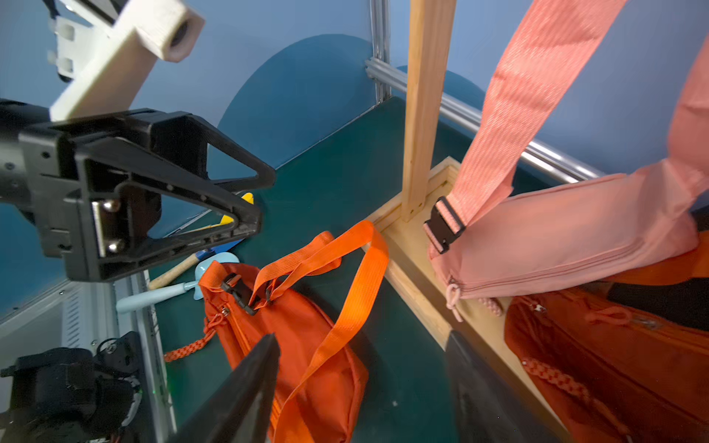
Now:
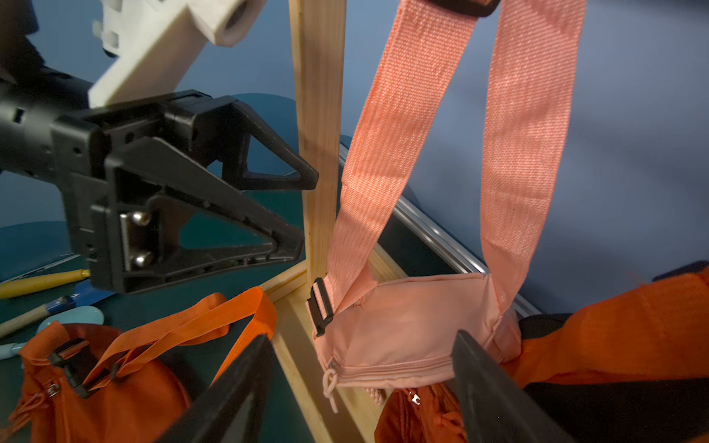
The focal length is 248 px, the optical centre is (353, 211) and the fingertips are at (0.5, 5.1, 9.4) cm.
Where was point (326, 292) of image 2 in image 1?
[453, 208]
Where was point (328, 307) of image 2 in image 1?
[458, 221]
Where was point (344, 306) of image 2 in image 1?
[475, 219]
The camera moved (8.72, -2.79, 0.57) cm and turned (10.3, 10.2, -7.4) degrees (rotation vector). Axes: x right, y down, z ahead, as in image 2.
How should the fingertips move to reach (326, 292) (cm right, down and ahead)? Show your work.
Same point in image 1: (453, 208)
Lens distortion: small
With the camera's turn undone = (453, 208) rotated by (-10.3, -10.2, 7.4) degrees = (403, 262)
Shift in x = 403 - 326 = 77 px
Pixels from centre = 403 - 353 = 50 px
Depth = (focal length × move right - pixels from centre × move ahead) / shift = (248 × 8.72 - 50 × 0.57) / 77 = (2162.56 - 28.5) / 77 = 2134.06 / 77 = 27.7 cm
Right of the camera ≈ -3.1 cm
Down from the camera ≈ 8.5 cm
From the fingertips = (right, down, depth) - fingertips = (-3.1, 8.5, 27.7) - (0.5, 5.1, 9.4) = (-3.6, 3.4, 18.3) cm
Is that point where the fingertips would close? no
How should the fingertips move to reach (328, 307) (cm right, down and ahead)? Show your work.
Same point in image 1: (458, 221)
Lens distortion: small
With the camera's turn undone = (458, 221) rotated by (-10.3, -10.2, 7.4) degrees = (406, 275)
Shift in x = 406 - 328 = 78 px
Pixels from centre = 406 - 353 = 53 px
Depth = (focal length × move right - pixels from centre × move ahead) / shift = (248 × 8.72 - 53 × 0.57) / 78 = (2162.56 - 30.21) / 78 = 2132.35 / 78 = 27.3 cm
Right of the camera ≈ -2.8 cm
Down from the camera ≈ 9.9 cm
From the fingertips = (right, down, depth) - fingertips = (-2.8, 9.9, 27.3) - (0.5, 5.1, 9.4) = (-3.3, 4.8, 17.9) cm
Is that point where the fingertips would close? no
